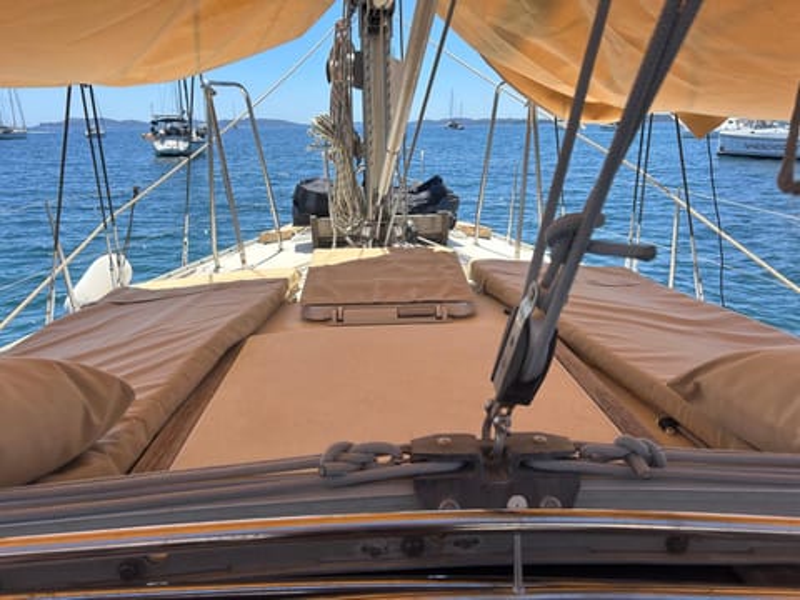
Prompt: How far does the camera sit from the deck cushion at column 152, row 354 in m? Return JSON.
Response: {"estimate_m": 2.98}

